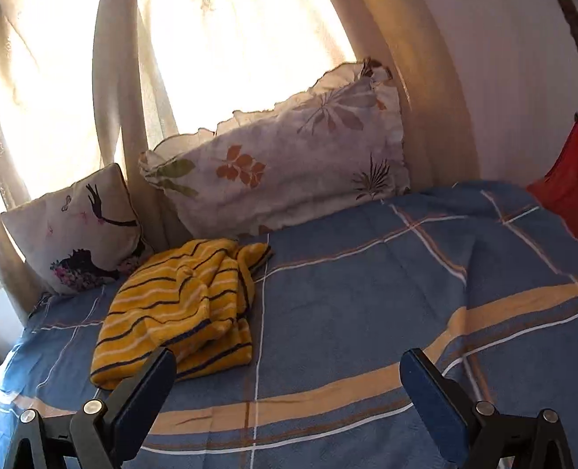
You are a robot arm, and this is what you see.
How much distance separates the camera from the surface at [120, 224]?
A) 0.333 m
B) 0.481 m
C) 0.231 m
B
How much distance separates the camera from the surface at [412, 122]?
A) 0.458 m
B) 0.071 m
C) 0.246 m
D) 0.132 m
A
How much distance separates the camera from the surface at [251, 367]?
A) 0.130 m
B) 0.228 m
B
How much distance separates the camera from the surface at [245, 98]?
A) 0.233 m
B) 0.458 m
B
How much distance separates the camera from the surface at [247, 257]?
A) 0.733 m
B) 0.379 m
B
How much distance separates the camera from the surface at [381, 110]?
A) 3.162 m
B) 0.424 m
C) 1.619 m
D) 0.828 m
B
